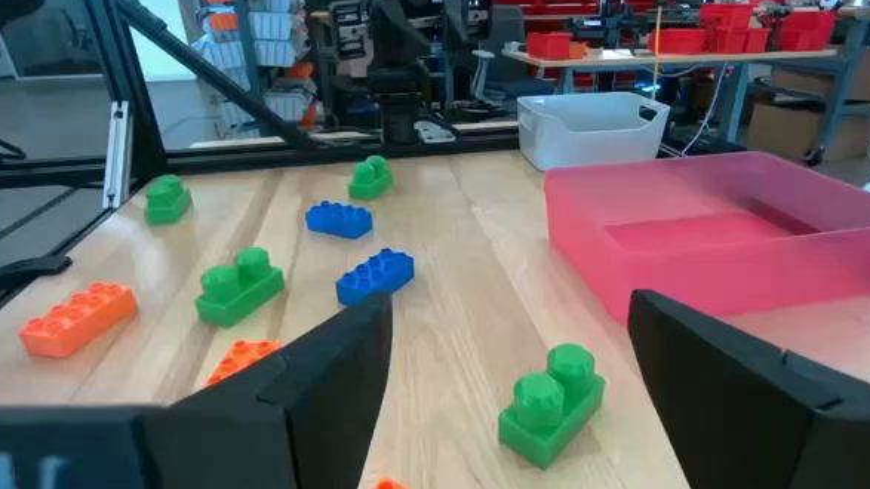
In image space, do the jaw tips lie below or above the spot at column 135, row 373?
above
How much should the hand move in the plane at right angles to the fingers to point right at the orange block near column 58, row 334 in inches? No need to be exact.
left 11; down 5
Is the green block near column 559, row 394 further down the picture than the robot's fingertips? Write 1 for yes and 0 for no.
1
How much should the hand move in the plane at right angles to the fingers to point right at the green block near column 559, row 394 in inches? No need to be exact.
right 1; down 4
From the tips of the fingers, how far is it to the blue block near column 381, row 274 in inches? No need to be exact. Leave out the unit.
11
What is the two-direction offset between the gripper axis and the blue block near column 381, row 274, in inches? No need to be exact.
left 3; down 4
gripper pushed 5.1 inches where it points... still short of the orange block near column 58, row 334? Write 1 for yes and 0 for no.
1
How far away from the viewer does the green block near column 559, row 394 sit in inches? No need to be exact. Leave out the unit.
9
